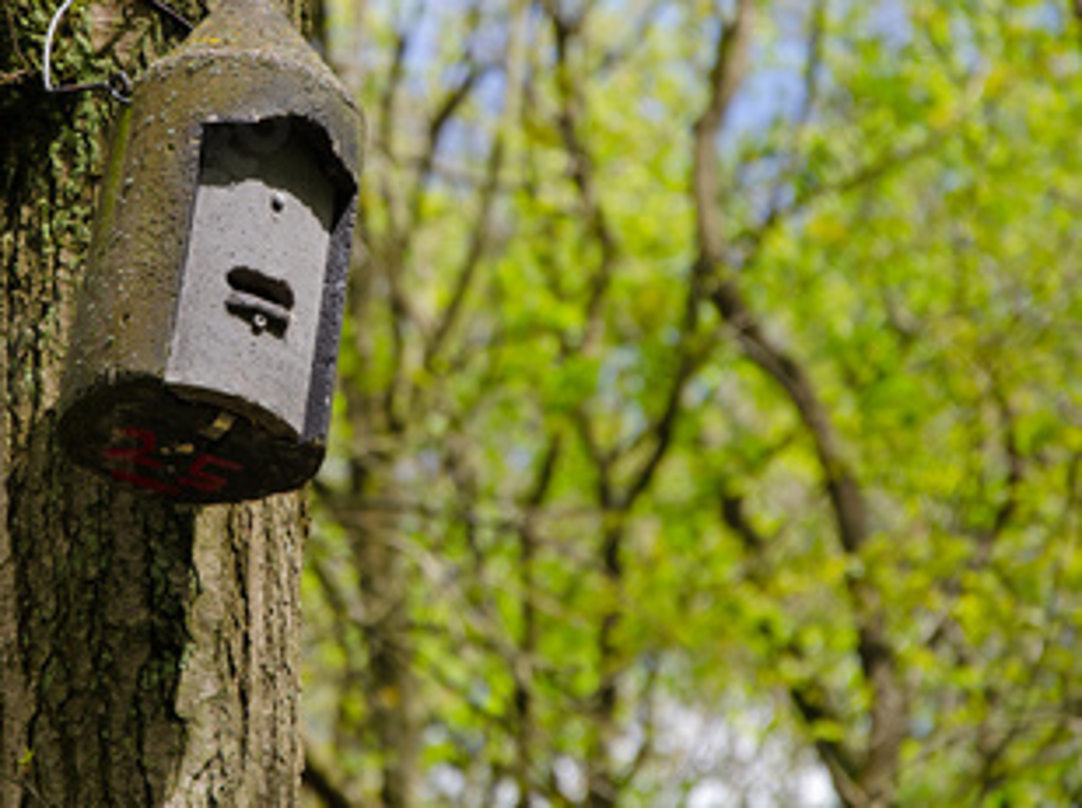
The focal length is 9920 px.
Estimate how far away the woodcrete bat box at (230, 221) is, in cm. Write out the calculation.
Edges: (259, 0), (176, 502)
Real size ≈ 31.4 cm
Size in pixels = sqrt((259 - 176)^2 + (502 - 0)^2) = 509 px
Depth = focal length * real size / size in pixels = 9920 * 31.4 / 509 = 612.0 cm
